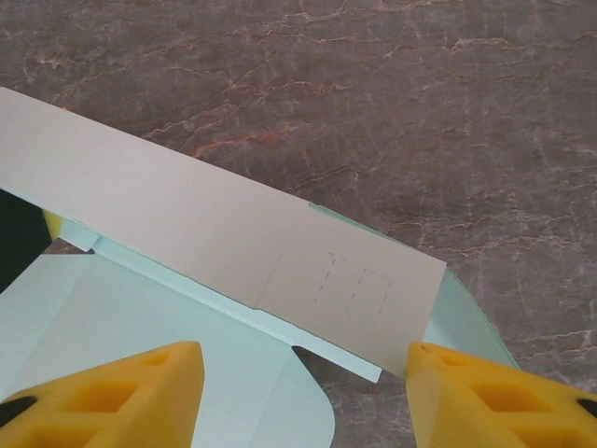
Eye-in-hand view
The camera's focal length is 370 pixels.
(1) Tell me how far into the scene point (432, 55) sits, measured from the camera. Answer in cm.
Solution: 27 cm
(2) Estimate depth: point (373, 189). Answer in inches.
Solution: 10 in
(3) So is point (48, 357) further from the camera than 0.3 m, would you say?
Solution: no
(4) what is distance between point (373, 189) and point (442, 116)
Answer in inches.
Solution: 3 in
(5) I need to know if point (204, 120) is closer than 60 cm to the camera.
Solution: yes
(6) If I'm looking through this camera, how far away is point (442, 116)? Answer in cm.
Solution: 26 cm
